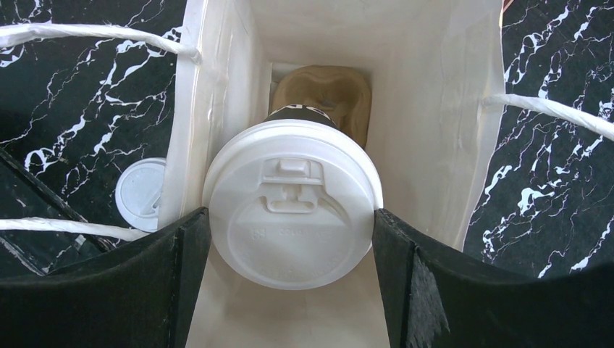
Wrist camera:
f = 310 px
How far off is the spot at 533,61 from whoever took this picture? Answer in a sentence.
The z-distance from the camera to the spot at 533,61 is 42.3 cm.
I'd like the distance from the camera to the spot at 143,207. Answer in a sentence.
The spot at 143,207 is at a depth of 37.0 cm.
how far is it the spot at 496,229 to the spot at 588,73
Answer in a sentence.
Measured point to point, the spot at 496,229 and the spot at 588,73 are 25.2 cm apart.
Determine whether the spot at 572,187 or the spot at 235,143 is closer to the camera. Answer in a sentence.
Depth-wise, of the spot at 572,187 and the spot at 235,143, the nearer is the spot at 235,143.
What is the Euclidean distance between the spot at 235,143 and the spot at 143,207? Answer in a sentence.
The straight-line distance between the spot at 235,143 and the spot at 143,207 is 29.1 cm.
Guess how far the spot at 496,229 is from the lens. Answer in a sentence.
Seen from the camera, the spot at 496,229 lies at a depth of 42.6 cm.
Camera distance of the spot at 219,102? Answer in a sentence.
Seen from the camera, the spot at 219,102 lies at a depth of 15.8 cm.
